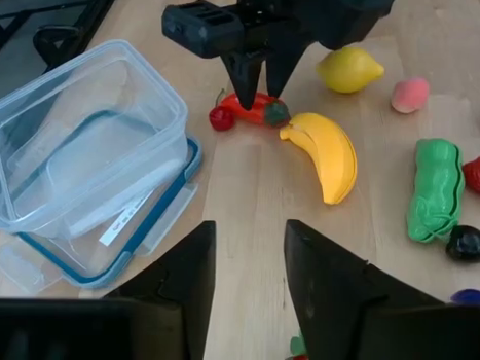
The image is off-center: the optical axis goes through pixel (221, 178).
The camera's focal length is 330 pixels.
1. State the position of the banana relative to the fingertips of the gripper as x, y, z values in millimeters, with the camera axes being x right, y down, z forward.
75, -39, 161
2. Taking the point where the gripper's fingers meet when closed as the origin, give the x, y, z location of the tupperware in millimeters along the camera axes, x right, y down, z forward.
-157, -40, 248
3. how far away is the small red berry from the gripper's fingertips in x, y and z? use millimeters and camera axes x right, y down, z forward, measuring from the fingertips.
-11, -80, 229
